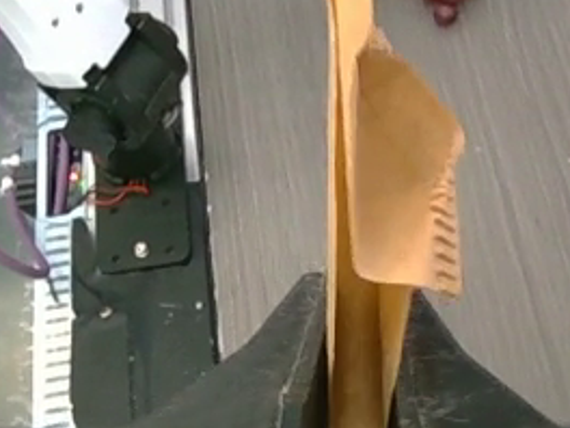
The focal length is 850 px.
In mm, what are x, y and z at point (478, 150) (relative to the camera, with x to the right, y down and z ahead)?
(154, -51, 660)

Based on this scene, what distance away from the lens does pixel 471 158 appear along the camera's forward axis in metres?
0.656

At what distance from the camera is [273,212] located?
65.6 cm

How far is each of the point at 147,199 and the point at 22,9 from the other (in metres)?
0.194

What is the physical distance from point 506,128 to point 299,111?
6.64 inches

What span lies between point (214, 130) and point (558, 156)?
0.904 feet

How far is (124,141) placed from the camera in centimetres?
58.7

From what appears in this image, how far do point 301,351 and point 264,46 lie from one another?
2.099ft

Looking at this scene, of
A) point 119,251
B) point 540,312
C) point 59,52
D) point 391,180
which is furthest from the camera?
point 119,251

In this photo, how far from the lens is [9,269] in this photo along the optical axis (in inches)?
25.92

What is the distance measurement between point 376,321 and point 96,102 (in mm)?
459

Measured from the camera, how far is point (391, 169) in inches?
4.30

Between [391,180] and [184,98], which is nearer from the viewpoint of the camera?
[391,180]

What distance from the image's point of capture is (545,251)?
61.6cm

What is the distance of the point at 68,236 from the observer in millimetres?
664

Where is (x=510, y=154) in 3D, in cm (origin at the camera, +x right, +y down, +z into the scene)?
(17.9, -4.7, 65.5)

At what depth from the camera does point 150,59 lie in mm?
565

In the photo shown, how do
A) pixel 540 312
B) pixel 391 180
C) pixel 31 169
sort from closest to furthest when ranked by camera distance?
pixel 391 180 < pixel 540 312 < pixel 31 169

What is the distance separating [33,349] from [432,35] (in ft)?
1.323

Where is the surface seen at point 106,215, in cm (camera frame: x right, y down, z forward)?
(-13.3, 0.1, 65.7)

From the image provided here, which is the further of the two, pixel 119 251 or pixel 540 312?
pixel 119 251

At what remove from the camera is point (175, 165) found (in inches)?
26.32

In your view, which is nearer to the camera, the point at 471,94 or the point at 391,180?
the point at 391,180
